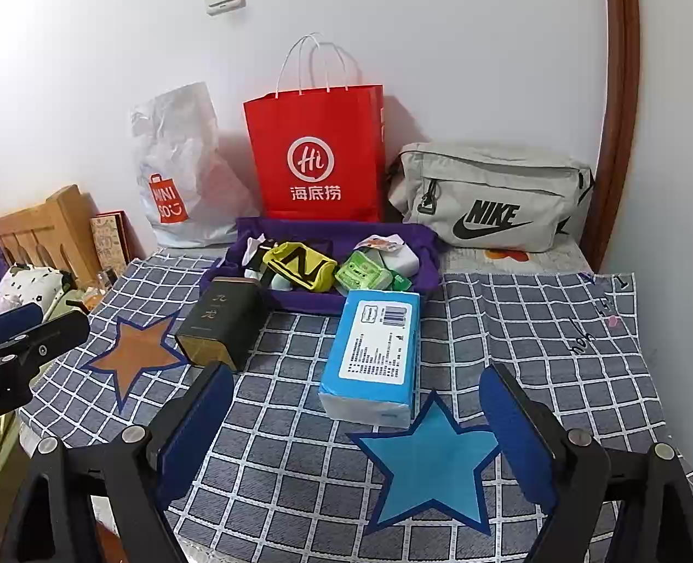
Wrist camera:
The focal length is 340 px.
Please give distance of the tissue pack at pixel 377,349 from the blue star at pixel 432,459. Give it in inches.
Around 5.1 in, point to point.

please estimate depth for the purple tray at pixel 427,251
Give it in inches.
It's 20.5 in away.

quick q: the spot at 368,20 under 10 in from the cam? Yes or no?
no

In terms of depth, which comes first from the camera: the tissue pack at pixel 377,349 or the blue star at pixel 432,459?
That would be the blue star.

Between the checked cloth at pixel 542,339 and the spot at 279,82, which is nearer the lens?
That's the checked cloth at pixel 542,339.

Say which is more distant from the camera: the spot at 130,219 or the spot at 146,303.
The spot at 130,219 is further.

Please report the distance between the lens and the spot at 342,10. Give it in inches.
19.0 in, roughly.

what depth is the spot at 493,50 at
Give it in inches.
I'd estimate 18.9 in.

